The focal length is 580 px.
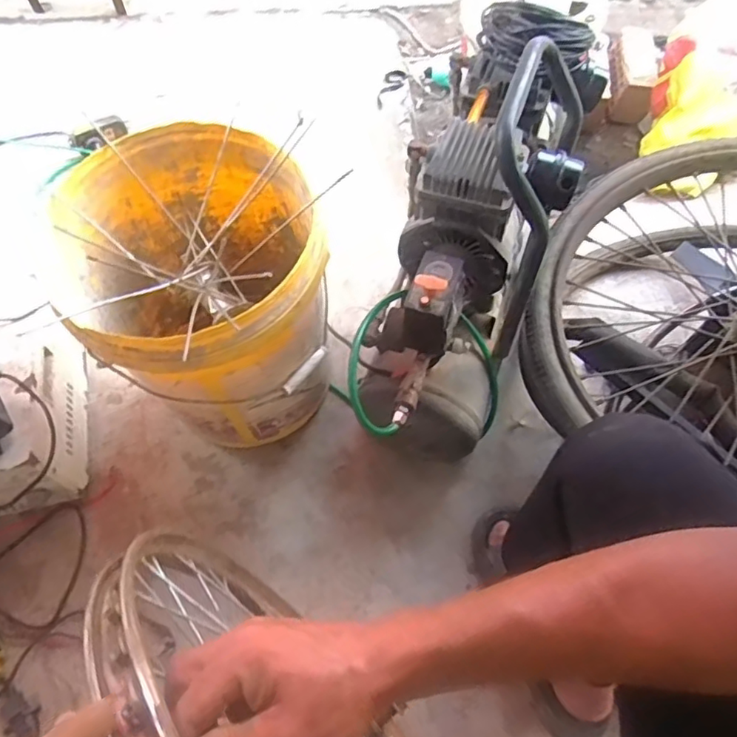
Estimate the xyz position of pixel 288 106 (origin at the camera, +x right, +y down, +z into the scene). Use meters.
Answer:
(-0.192, -0.633, 1.405)

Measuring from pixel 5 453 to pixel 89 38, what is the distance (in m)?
1.473

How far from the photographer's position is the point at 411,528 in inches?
33.55

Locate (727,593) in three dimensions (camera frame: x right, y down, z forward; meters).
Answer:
(0.186, 0.117, 0.301)

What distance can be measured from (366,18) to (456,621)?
1.880 metres

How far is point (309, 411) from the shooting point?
896mm

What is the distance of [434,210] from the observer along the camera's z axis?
627 millimetres

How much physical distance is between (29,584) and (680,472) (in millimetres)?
838

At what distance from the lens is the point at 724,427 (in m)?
0.775

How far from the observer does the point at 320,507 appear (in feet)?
2.799

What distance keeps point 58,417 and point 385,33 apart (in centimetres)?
150.1

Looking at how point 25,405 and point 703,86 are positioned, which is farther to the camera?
point 703,86

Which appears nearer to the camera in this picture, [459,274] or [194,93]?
[459,274]

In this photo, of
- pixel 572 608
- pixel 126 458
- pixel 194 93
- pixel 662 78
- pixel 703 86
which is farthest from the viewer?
pixel 194 93

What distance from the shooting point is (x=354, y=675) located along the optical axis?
315mm

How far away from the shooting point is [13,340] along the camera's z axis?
2.659ft

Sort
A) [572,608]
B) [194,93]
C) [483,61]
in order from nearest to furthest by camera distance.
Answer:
1. [572,608]
2. [483,61]
3. [194,93]

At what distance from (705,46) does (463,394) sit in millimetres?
1027

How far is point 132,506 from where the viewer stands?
87.2 centimetres

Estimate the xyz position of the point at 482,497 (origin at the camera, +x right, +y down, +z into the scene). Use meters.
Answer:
(0.169, 0.191, 0.861)

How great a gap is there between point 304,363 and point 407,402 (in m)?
0.178

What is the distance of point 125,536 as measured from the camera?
85.4 centimetres

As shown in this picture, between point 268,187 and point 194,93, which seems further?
point 194,93
